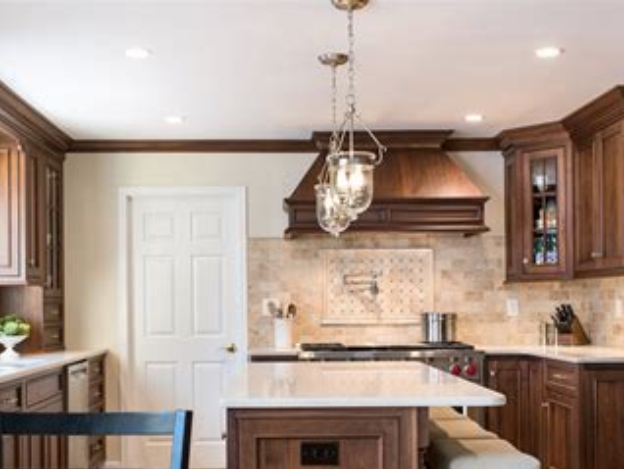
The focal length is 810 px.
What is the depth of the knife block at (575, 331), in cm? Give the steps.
Edge pixels: (557, 341), (590, 341)
True size ≈ 23.0 cm
Size in pixels = 590 - 557 = 33 px
Depth = focal length × true size / size in pixels = 810 × 23.0 / 33 = 564.5 cm
